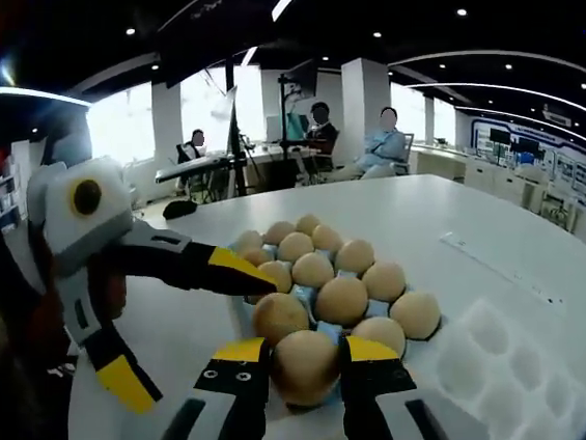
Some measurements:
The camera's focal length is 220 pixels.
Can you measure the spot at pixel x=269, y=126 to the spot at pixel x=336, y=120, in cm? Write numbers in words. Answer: One hundred sixty-three centimetres.
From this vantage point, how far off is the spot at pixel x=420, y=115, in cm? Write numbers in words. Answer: Five hundred fourteen centimetres.
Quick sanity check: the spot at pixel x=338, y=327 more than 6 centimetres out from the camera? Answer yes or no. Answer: Yes.
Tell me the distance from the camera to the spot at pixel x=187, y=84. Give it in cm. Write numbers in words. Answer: Three hundred fifty-five centimetres.
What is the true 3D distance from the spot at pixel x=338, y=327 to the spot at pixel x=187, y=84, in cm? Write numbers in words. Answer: Five hundred five centimetres.
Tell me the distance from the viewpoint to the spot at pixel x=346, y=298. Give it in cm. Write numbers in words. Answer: Sixteen centimetres.
